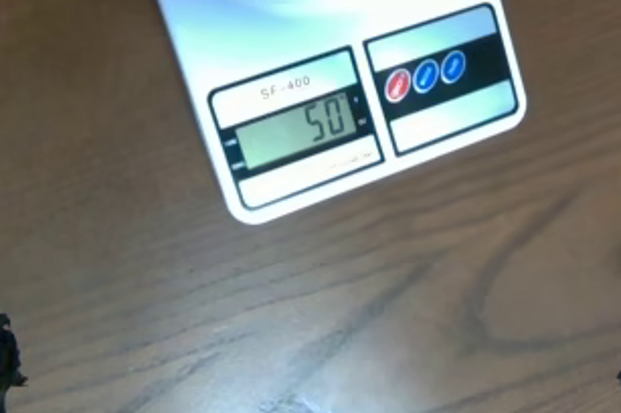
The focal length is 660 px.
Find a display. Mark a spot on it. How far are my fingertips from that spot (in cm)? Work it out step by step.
Where the fingertips would meet: pixel (318, 342), depth ~ 9.5 cm
Display: pixel (316, 122), depth ~ 29.3 cm
Ahead = object depth - fingertip depth = 29.3 - 9.5 = 19.8 cm
Right of the fingertips ~ -0.3 cm
Down from the fingertips ~ -2.8 cm
Straight-line distance = sqrt(ahead**2 + right**2 + down**2) = sqrt(19.8**2 + (-0.3)**2 + (-2.8)**2) = 20.0 cm
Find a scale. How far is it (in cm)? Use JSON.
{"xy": [348, 61], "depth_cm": 29.4}
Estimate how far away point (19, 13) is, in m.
0.284
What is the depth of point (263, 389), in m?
0.296
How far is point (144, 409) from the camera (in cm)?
28.4
